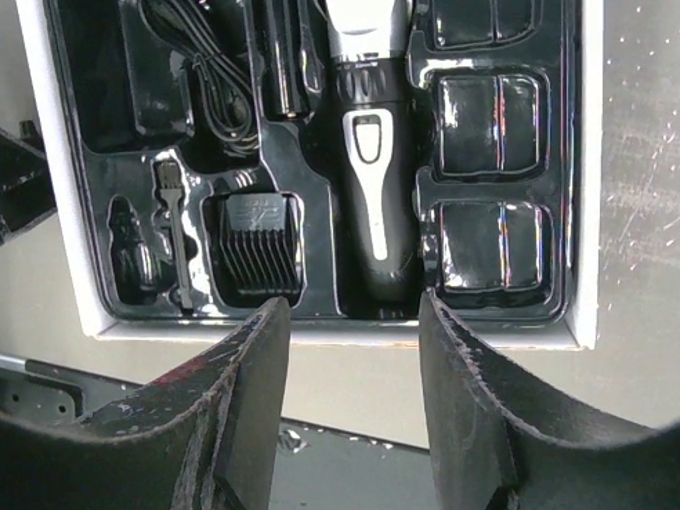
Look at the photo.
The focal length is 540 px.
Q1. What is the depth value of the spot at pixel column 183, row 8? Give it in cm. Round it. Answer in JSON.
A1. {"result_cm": 28}

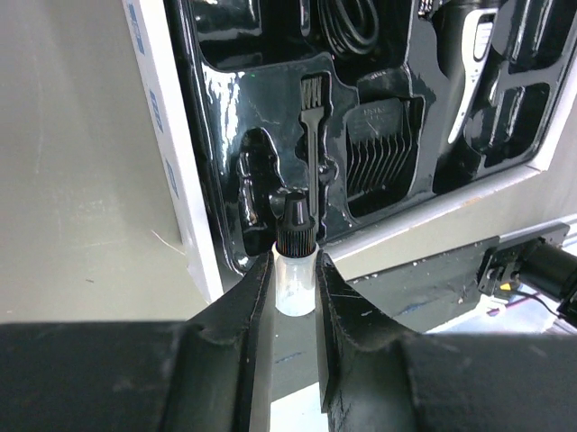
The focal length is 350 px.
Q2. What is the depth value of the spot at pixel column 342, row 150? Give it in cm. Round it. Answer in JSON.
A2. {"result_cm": 17}

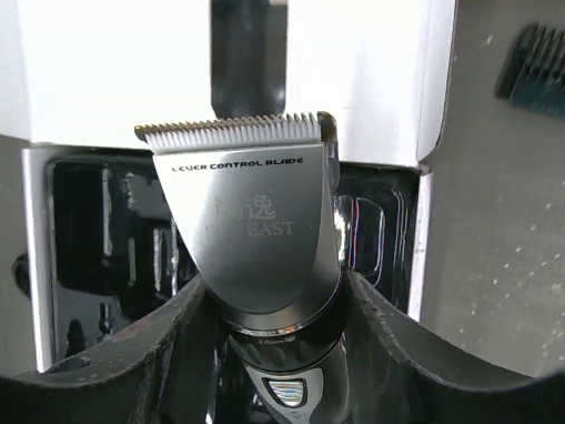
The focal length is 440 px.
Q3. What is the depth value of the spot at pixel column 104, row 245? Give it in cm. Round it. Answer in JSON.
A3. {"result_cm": 32}

